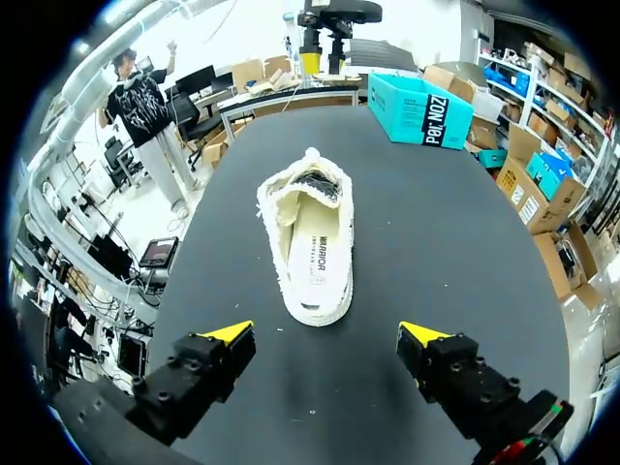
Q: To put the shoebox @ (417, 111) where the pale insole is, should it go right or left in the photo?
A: left
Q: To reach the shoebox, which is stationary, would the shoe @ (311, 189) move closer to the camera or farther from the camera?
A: farther
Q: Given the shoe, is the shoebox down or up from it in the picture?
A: up
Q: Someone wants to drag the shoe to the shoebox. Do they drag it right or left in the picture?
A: right
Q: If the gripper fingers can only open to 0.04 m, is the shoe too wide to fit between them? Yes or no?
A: yes
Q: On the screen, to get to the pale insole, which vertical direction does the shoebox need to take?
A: down
